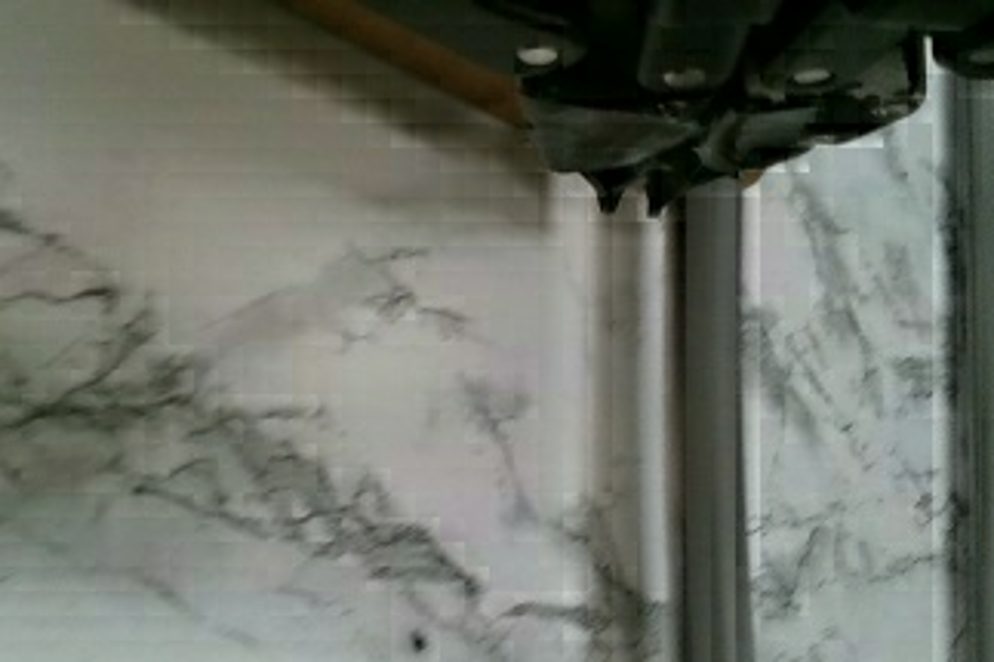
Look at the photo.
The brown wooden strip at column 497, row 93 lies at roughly 20.4 centimetres from the camera.
